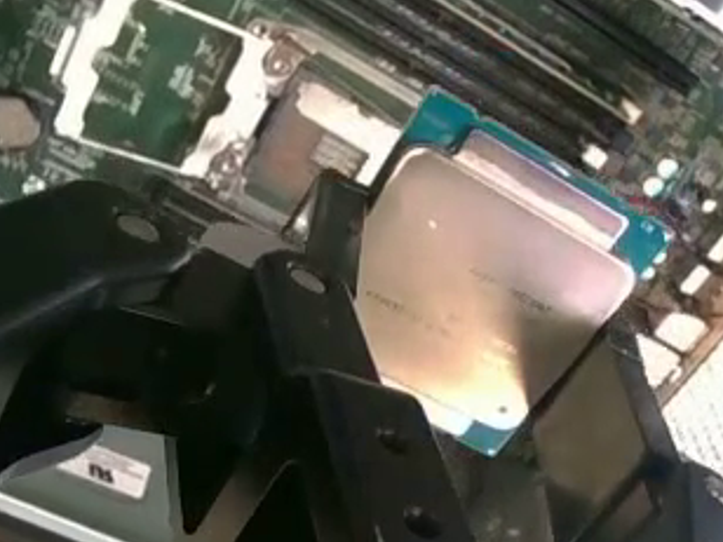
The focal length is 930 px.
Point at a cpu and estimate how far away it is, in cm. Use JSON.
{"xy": [480, 294], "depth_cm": 14.1}
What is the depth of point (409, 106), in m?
0.357
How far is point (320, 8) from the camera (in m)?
0.334
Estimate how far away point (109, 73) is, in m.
0.351
